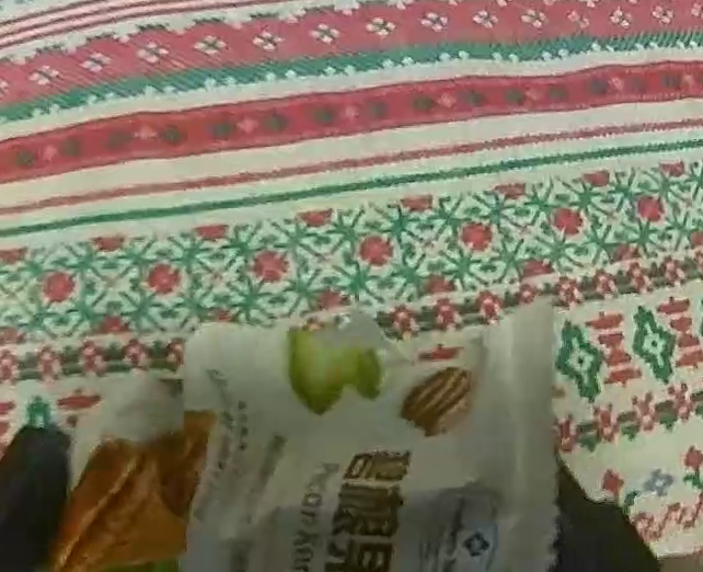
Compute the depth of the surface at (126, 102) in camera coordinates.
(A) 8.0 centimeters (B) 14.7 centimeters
B
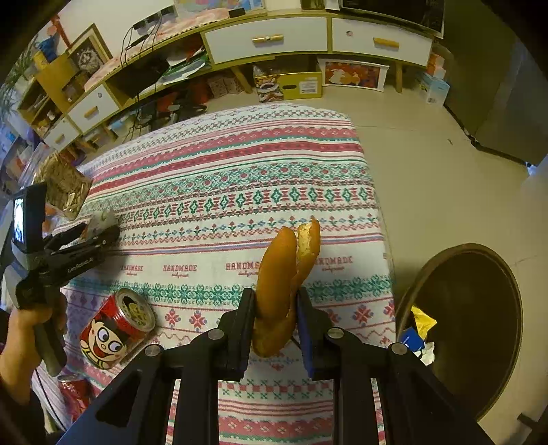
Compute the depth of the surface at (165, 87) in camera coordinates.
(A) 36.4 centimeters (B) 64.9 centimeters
B
